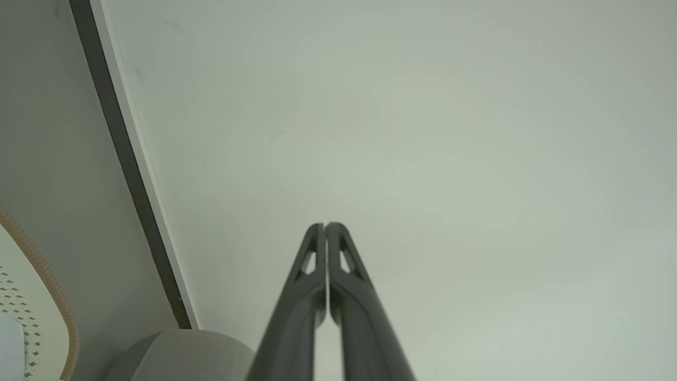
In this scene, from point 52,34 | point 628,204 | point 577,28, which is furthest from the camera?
point 628,204

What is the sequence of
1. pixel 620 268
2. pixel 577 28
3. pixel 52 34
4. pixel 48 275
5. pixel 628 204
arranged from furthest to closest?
pixel 620 268, pixel 628 204, pixel 577 28, pixel 52 34, pixel 48 275

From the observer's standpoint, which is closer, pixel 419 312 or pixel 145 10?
pixel 145 10

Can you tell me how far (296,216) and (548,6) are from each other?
0.635m

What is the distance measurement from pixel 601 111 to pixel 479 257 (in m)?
0.404

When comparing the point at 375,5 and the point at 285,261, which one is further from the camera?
the point at 285,261

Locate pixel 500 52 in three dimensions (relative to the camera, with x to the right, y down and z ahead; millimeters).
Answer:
(297, -253, 598)

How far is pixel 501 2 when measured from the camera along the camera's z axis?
0.563 meters

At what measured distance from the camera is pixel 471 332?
936 millimetres

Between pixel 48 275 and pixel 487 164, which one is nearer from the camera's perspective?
pixel 48 275

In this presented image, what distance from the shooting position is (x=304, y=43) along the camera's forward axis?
1.924ft

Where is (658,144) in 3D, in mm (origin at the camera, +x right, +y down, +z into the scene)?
(668, -97, 664)

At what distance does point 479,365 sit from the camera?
39.74 inches

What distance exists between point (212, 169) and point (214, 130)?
91 millimetres

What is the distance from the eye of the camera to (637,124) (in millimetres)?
649

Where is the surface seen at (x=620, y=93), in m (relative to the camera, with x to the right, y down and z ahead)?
(0.545, -0.189, 0.623)

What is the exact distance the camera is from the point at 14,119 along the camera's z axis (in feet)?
1.452

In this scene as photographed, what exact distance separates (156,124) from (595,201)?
3.265 feet

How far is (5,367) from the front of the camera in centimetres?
34.1

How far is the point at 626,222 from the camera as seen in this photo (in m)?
0.750

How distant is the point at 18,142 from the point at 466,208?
2.845 feet

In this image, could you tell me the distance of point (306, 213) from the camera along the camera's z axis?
2.471ft

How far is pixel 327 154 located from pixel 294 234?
0.231 meters
